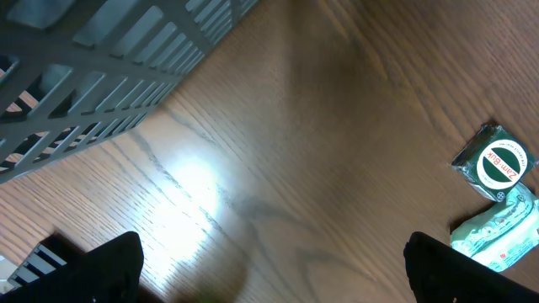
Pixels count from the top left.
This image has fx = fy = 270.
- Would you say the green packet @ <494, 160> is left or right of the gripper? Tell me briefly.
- Right!
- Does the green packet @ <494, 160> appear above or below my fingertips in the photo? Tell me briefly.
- In the photo, the green packet @ <494, 160> is above the fingertips.
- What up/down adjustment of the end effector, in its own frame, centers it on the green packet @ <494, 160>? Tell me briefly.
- The gripper should go 6.7 cm down.
